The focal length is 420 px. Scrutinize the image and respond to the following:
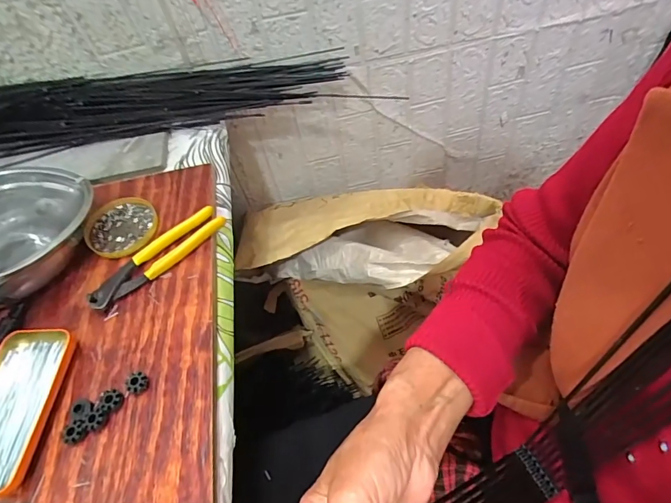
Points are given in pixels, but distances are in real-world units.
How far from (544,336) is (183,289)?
1.197 ft

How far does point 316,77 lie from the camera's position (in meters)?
0.659

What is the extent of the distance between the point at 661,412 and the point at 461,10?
0.655 metres

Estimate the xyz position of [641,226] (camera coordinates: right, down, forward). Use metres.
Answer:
(0.134, -0.011, 0.183)

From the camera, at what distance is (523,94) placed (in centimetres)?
83.3

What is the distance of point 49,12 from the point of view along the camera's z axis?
60.4 cm

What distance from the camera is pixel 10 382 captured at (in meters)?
0.405

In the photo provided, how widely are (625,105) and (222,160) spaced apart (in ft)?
1.630

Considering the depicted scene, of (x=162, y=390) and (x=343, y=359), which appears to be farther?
(x=343, y=359)

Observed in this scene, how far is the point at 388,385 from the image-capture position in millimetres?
284

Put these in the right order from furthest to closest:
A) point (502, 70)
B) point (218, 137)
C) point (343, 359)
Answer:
point (343, 359) → point (502, 70) → point (218, 137)

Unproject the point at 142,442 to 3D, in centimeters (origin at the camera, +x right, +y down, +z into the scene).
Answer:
(-17.0, 16.8, 36.7)

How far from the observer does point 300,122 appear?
0.818 metres

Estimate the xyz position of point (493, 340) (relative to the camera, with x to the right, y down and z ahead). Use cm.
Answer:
(11.5, 6.5, 30.4)

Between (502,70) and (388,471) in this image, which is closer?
(388,471)

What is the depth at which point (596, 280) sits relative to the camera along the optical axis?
214 mm

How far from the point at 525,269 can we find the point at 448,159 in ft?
2.219

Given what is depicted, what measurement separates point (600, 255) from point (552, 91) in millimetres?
768

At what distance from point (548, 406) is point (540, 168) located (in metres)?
0.829

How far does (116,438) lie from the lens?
1.221ft

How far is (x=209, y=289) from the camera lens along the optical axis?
1.486ft

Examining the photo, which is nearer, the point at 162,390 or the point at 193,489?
the point at 193,489

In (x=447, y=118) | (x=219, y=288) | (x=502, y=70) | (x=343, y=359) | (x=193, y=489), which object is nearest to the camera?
(x=193, y=489)
